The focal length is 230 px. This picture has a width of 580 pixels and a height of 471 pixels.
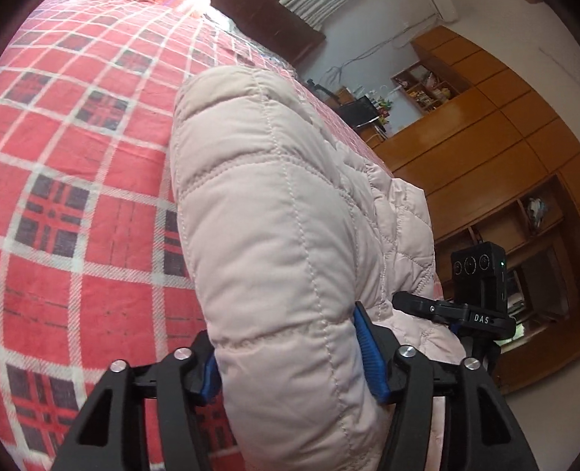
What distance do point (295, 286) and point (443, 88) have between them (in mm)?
3193

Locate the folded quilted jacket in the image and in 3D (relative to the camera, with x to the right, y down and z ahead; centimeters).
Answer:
[279,231], at (-0.4, -0.1, 8.0)

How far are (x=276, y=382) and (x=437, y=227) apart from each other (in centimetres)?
192.7

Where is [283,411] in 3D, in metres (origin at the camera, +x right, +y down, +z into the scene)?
(-0.003, 0.058, 0.062)

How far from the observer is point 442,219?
156.5 cm

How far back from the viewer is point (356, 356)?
0.077 meters

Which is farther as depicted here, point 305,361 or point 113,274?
point 113,274

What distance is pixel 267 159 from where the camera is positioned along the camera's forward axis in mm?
87

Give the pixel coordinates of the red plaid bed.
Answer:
[85,186]

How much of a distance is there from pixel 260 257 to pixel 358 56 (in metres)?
3.235

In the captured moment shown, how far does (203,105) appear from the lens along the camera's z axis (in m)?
0.095

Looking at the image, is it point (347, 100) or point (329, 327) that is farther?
point (347, 100)

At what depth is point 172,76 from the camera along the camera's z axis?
0.197 metres

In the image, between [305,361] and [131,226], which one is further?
[131,226]

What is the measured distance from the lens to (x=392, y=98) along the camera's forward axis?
105.43 inches

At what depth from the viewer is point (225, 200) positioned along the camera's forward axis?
8.0 cm

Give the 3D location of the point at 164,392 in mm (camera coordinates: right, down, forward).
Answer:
(-38, 47, 51)

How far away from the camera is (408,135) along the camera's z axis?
6.131 ft

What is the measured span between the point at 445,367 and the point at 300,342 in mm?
57
